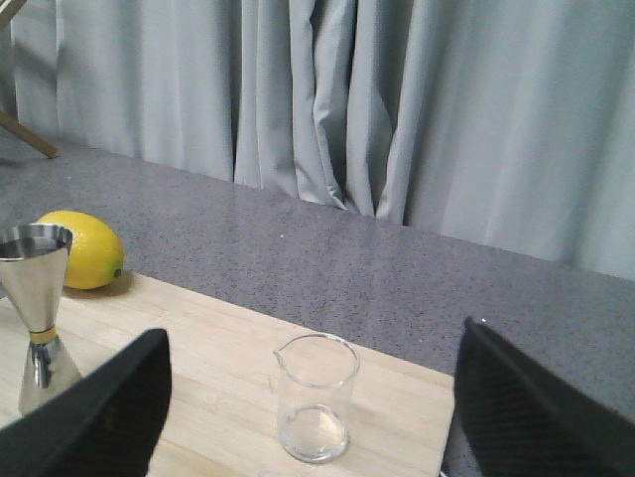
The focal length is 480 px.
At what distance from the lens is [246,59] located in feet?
2.265

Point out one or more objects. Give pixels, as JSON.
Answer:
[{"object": "beaker", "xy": [316, 402]}]

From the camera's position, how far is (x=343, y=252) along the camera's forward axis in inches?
23.20

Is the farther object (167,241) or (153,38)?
(153,38)

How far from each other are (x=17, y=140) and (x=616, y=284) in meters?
0.971

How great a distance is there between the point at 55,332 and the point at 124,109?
0.618 m

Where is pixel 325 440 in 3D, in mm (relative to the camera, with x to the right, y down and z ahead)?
(3, 127, 292)

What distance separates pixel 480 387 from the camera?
0.102 meters

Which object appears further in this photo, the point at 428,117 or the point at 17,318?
the point at 428,117

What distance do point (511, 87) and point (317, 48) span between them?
0.806 ft

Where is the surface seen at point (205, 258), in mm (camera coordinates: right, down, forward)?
(-129, 35, 545)

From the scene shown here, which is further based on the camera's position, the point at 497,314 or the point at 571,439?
the point at 497,314

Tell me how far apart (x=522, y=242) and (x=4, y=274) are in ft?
1.865

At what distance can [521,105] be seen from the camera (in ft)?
1.892

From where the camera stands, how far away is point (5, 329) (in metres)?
0.375

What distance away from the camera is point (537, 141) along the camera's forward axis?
0.583m

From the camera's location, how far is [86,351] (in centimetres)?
36.4

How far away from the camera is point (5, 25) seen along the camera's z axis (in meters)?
0.697
